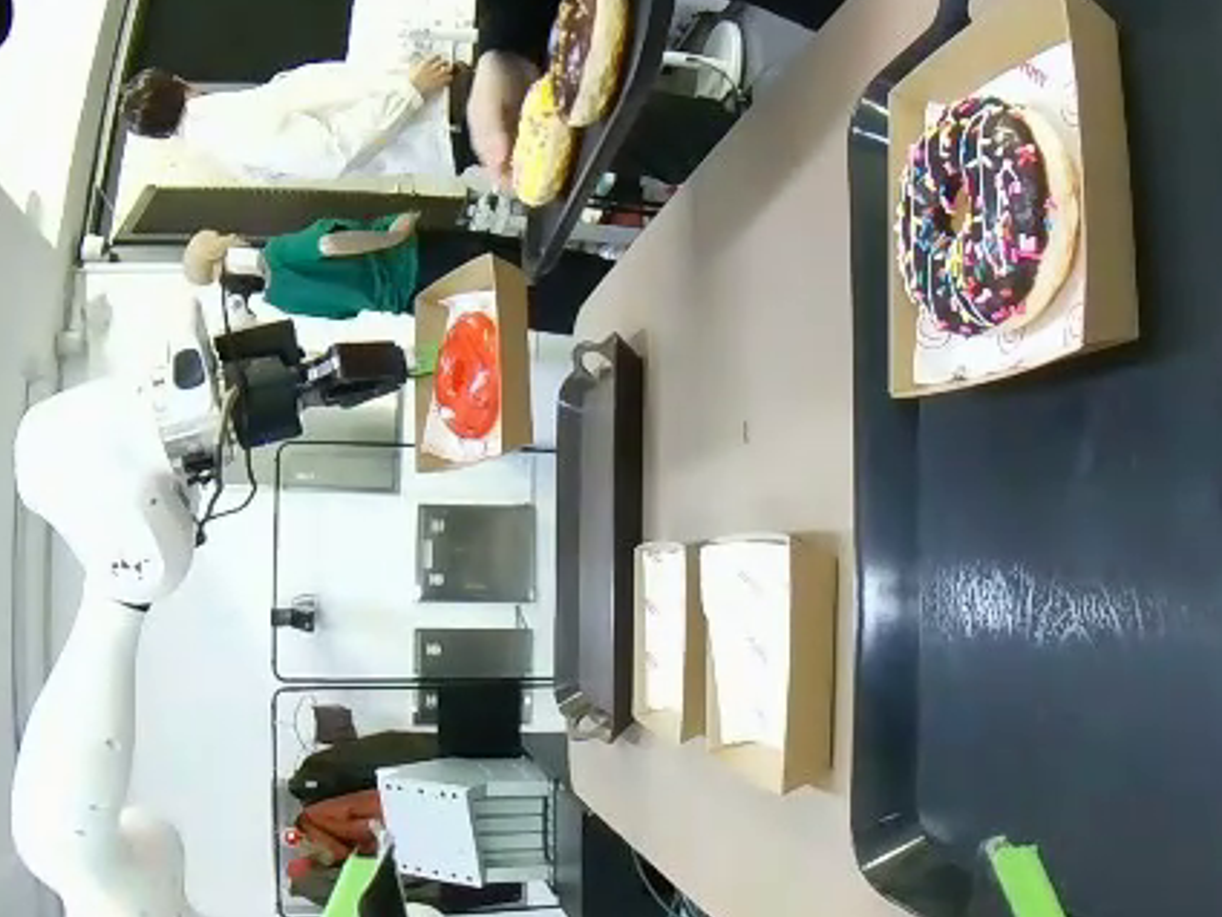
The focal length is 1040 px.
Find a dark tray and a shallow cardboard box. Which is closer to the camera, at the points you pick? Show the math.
Dark tray: pixel (583, 673), depth ≈ 115.3 cm
Shallow cardboard box: pixel (773, 768), depth ≈ 61.2 cm
Depths: 61.2 < 115.3
Closer to the camera: shallow cardboard box
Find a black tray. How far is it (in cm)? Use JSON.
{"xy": [1119, 546], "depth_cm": 34.2}
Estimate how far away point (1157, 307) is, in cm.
32.0
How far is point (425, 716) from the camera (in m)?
4.243
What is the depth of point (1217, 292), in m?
0.292
